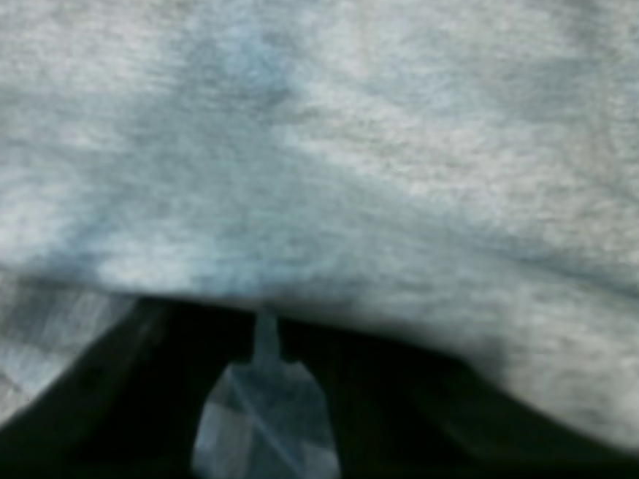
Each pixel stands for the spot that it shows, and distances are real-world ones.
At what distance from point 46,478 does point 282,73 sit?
0.107 meters

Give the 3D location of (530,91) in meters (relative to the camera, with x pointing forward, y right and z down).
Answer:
(0.121, 0.059, -0.042)

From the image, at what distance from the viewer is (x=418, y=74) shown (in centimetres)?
11.7

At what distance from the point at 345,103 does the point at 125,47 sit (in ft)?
0.213

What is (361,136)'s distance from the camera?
0.114 metres

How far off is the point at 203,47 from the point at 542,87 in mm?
98

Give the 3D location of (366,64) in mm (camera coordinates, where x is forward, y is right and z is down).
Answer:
(116, 13, -50)

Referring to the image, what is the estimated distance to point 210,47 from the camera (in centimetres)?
11.3

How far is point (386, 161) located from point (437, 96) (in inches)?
0.95

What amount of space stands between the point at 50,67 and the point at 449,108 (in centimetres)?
11.6

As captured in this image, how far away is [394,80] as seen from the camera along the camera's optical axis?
11.7 centimetres

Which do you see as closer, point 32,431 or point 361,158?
point 32,431

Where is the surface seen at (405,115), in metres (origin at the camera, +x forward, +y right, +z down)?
(0.117, 0.024, -0.035)

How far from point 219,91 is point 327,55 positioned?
3.3 centimetres

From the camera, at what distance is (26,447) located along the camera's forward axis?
0.147 ft

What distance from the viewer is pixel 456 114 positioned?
0.118 m

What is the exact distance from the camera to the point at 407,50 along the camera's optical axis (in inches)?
4.60

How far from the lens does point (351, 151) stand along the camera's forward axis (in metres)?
0.113

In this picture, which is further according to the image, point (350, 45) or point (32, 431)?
point (350, 45)

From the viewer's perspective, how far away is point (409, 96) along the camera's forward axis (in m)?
0.117
